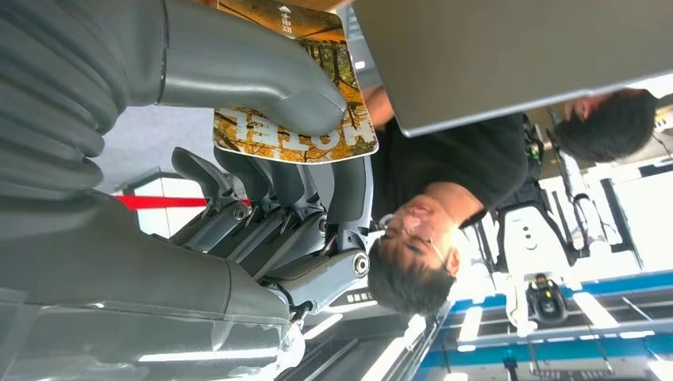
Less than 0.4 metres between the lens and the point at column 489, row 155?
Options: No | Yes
No

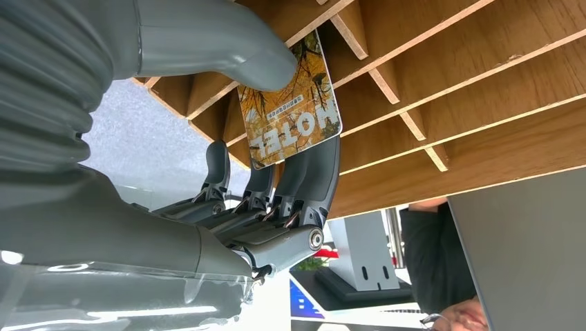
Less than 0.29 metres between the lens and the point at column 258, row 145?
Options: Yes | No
Yes

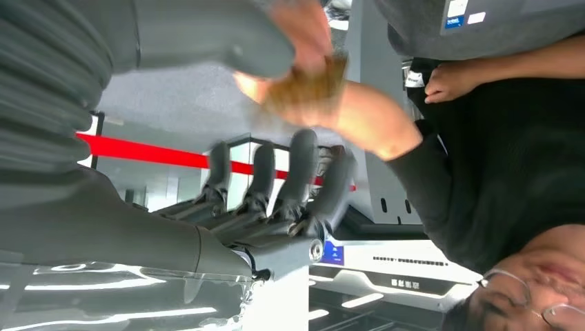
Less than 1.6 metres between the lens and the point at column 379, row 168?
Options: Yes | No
Yes

